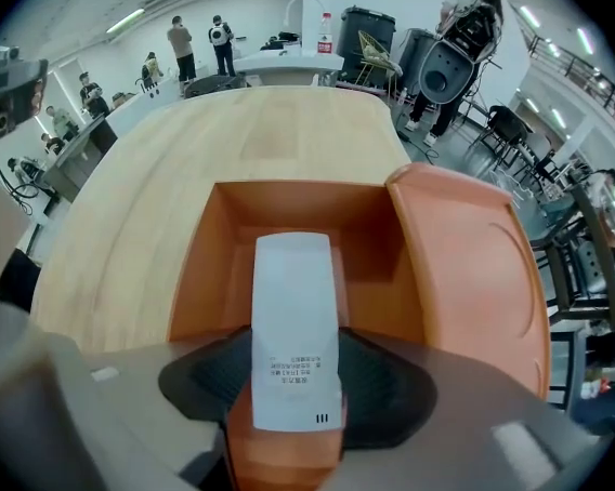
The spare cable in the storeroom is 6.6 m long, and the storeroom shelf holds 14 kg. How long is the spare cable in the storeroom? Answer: 6.6 m
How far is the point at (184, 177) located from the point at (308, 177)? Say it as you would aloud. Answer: Sixteen centimetres
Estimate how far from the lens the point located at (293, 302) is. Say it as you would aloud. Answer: Ten centimetres
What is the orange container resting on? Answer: A light wooden table
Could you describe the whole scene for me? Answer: A gripper with dark pads is holding a slim white object above an open container on a pale wooden surface. Behind it is a bright, busy indoor space with several people standing around, along with chairs and assorted equipment. The wide-angle lens makes the edges of the view look curved.
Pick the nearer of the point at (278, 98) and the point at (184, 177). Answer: The point at (184, 177)
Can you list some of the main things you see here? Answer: White device, orange box, lid, wooden table, gripper, people, chairs
